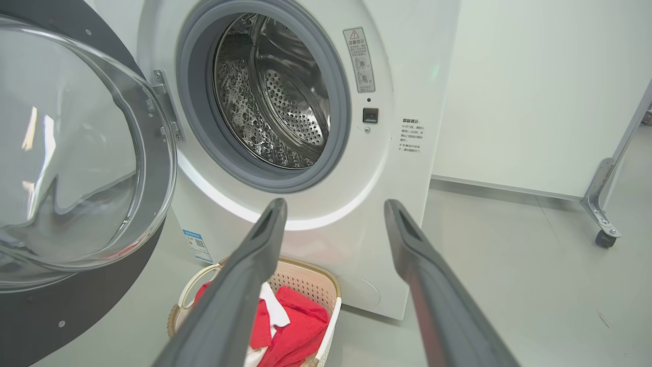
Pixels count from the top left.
Input: How far away from the viewer does point 580,322 sit?
A: 505 millimeters B: 1023 millimeters
Output: A
Input: Along the viewing direction, how far away is point 563,243?
A: 708 millimeters B: 1140 millimeters C: 1835 millimeters D: 2955 millimeters
Output: A
Input: Can you estimate how far the white wall panel at 535,76 is from point 469,81?
A: 170 millimeters B: 105 millimeters
Output: A
Input: Is point 550,100 more remote from the camera than point 378,185?
A: No B: Yes
Output: B
Input: need distance point 550,100 to point 519,32
A: 70 millimeters B: 39 millimeters C: 220 millimeters D: 124 millimeters
Output: C
Input: Estimate depth: point 469,81.
A: 2626 millimeters B: 749 millimeters C: 1137 millimeters D: 1728 millimeters
Output: B
Input: The white wall panel at 535,76 is how far from the camera?
A: 685 millimeters B: 392 millimeters
Output: A
Input: Please determine how far apart point 580,322 and point 443,239 are.
A: 736 millimeters B: 337 millimeters C: 1607 millimeters D: 3508 millimeters
Output: B
